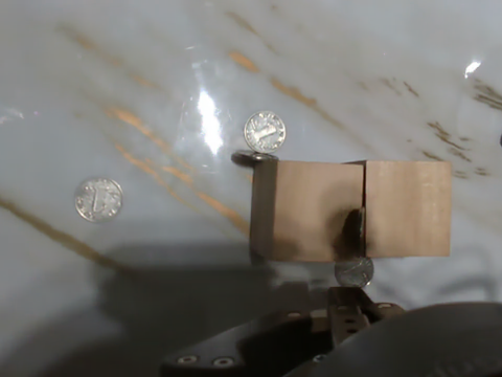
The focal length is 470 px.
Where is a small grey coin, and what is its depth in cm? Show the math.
Position in the image: (97, 192)
Opposite edges: (75, 200), (121, 200)
Apparent size = 121 - 75 = 46 px
Real size ≈ 2.4 cm
Distance = focal length * real size / apparent size = 470 * 2.4 / 46 = 24.5 cm
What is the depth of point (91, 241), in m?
0.260
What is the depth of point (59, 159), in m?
0.256
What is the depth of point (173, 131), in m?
0.268
